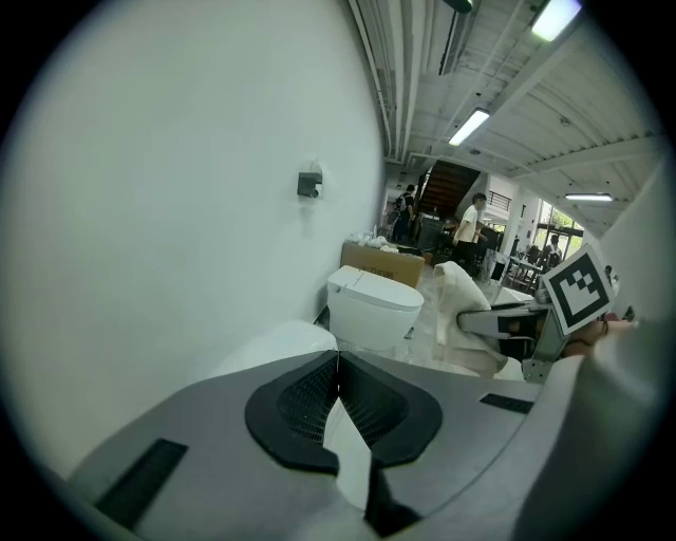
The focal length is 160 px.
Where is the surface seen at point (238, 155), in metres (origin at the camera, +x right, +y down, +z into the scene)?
(-0.289, -0.335, 0.359)

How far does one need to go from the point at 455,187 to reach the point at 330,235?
16.370 ft

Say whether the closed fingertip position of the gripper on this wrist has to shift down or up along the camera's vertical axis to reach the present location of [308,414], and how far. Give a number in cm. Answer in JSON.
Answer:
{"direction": "down", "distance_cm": 2.8}

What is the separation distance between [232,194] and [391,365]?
53.6cm

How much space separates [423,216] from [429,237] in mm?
570

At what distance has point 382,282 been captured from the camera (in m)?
1.233

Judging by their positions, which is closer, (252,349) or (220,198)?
(252,349)

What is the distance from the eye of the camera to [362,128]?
4.445 feet

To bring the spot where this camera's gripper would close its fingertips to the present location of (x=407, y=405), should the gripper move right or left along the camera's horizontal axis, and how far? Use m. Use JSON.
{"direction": "right", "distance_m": 0.019}

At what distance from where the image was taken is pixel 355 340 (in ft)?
3.920

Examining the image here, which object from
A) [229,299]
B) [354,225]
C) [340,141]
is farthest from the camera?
[354,225]

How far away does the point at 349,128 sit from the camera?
1029 mm

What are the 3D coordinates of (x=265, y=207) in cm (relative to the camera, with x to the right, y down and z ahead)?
(-26.3, -23.2, 53.2)

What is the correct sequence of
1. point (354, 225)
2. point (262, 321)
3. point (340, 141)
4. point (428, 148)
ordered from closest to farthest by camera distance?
point (262, 321) < point (340, 141) < point (354, 225) < point (428, 148)

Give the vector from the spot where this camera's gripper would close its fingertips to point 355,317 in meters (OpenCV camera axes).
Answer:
(0.119, 0.281, 1.000)

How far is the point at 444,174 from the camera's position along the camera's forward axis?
3.684 meters

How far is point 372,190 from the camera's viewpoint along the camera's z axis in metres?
2.565

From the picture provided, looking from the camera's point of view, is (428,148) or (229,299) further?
(428,148)

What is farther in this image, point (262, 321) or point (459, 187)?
point (459, 187)

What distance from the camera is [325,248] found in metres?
1.193

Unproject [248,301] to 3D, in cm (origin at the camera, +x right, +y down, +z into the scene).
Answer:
(-33.9, 11.8, 55.7)

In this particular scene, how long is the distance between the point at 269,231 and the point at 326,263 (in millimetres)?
719

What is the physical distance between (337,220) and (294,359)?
1.287 m

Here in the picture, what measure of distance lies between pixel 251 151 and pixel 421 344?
66.50 inches

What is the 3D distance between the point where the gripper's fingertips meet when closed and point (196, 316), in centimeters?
48.0

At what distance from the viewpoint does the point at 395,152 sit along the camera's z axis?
128.54 inches

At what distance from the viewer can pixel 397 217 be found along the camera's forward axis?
160.63 inches
